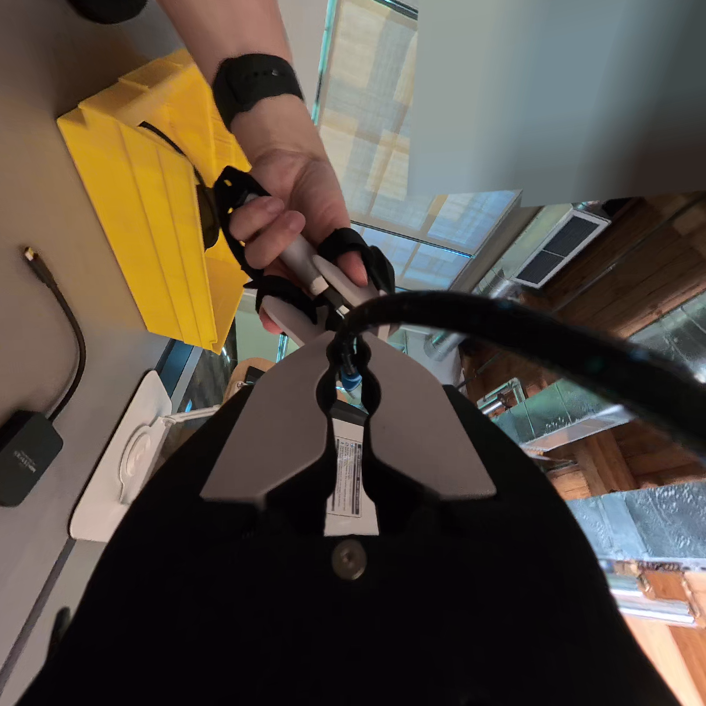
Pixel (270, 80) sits 19.5 cm from the camera.
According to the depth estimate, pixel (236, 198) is 20.4 cm from the camera.
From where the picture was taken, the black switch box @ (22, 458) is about 24.4 cm away.
